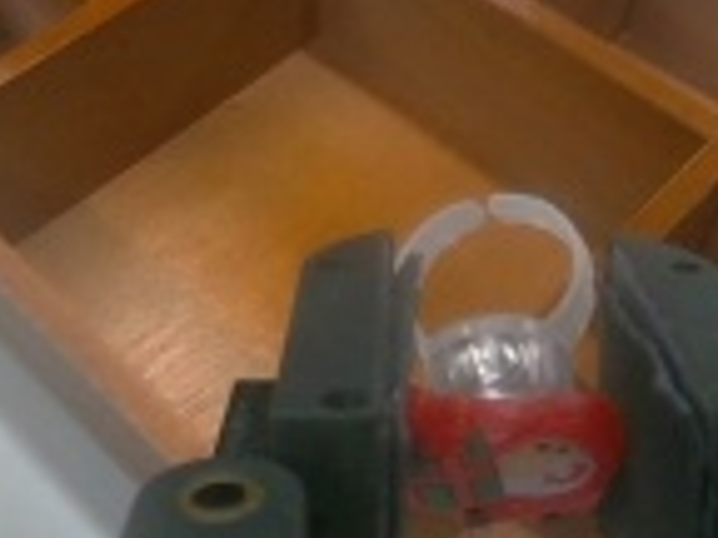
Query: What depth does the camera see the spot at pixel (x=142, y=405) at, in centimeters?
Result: 19.1cm
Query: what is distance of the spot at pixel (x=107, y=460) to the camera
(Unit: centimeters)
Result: 24.0cm
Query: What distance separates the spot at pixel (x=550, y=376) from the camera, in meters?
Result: 0.094m
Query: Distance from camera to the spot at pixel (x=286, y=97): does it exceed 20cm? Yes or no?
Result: yes
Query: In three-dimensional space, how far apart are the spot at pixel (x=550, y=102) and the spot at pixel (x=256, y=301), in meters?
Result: 0.084m
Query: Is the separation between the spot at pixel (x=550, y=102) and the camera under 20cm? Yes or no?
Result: no
